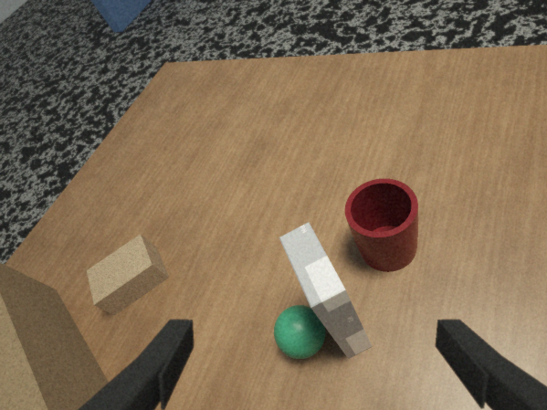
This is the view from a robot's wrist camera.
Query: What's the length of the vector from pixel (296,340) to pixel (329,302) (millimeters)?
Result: 87 mm
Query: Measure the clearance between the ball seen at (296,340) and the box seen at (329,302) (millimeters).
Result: 4 mm
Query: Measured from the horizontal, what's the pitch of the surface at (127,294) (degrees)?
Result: 90 deg
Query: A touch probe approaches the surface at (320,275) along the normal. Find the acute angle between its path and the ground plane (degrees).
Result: 90 deg
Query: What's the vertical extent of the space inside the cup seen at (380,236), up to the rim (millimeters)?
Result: 64 mm
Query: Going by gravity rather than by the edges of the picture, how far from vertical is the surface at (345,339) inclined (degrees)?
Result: 0 deg
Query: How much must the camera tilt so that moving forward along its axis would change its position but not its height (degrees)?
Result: 48 deg
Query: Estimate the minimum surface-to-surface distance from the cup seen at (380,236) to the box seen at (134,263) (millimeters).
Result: 208 mm
